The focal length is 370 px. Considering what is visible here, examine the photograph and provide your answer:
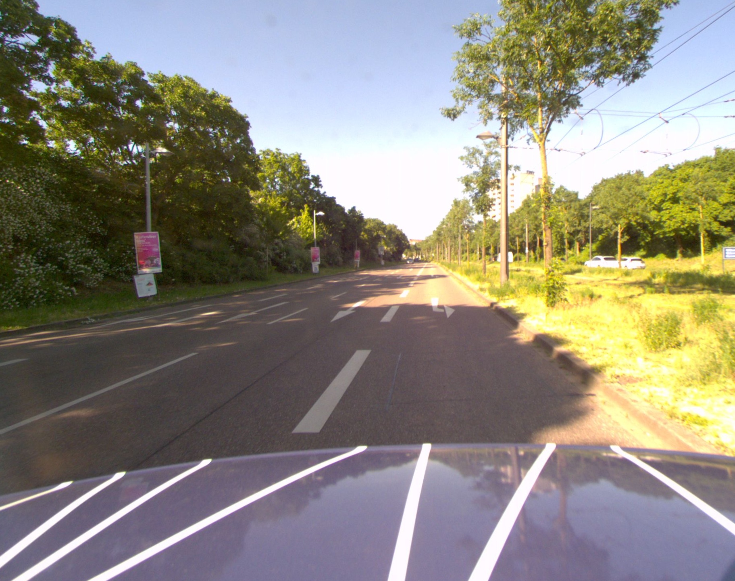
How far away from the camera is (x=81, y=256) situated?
1690 cm

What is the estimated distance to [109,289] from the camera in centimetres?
1828

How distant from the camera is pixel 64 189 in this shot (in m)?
18.2

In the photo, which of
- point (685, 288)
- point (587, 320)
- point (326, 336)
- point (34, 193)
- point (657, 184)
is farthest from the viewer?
point (657, 184)

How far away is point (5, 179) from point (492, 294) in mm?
16801

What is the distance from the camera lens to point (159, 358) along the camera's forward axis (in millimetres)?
7625

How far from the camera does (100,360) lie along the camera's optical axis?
307 inches

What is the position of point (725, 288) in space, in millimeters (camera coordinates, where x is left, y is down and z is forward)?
(-13413, 0, 11754)

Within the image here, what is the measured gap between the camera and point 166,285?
2117 centimetres

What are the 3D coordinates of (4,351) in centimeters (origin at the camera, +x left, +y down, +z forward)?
(759, 123, 944)

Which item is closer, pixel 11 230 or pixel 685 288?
pixel 685 288

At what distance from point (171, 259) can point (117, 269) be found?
218 centimetres

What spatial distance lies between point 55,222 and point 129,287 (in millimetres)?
3728

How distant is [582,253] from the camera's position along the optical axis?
5750 cm

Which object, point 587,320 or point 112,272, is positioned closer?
point 587,320

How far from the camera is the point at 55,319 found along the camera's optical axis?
12.5 metres

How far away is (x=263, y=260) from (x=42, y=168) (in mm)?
15889

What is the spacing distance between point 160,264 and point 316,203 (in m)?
34.5

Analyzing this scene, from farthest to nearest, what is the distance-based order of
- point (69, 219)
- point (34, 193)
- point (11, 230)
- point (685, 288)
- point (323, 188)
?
1. point (323, 188)
2. point (69, 219)
3. point (34, 193)
4. point (11, 230)
5. point (685, 288)

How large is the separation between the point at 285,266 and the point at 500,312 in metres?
28.4

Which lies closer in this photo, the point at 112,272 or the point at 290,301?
the point at 290,301

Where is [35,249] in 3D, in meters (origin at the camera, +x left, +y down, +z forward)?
(12.26, -1.64, 16.12)

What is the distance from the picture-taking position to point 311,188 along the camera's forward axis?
49.4 metres
